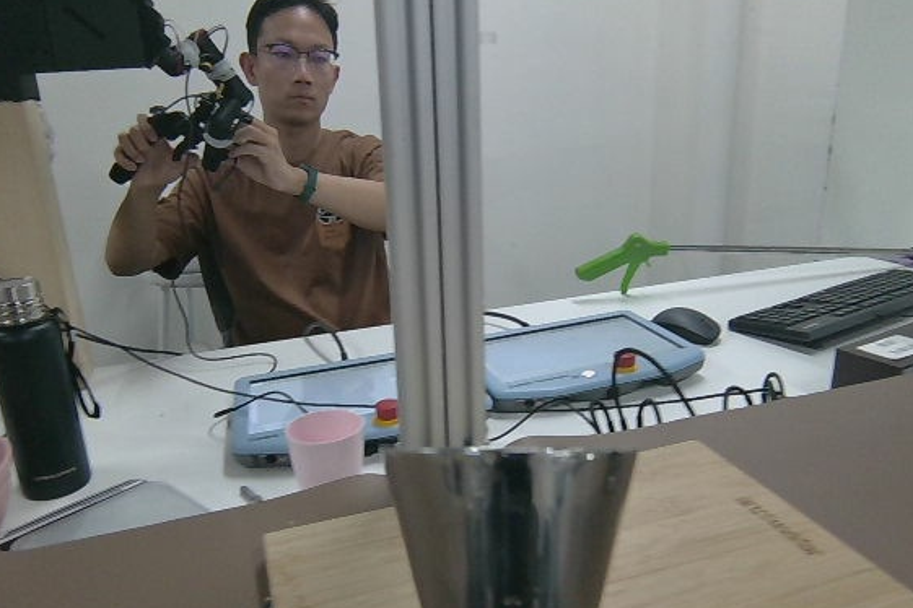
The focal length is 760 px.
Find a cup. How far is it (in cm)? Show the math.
Location: (324, 439)
Edges: (290, 454), (361, 436)
Apparent span = √((361 - 290)² + (454 - 436)²) = 73 px
Real span ≈ 6.9 cm
Depth = focal length × real span / apparent span = 760 × 6.9 / 73 = 71.8 cm
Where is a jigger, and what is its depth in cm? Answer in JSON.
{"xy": [508, 529], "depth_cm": 11.4}
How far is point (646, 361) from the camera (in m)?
0.999
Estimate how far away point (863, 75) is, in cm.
212.5
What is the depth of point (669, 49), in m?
2.630
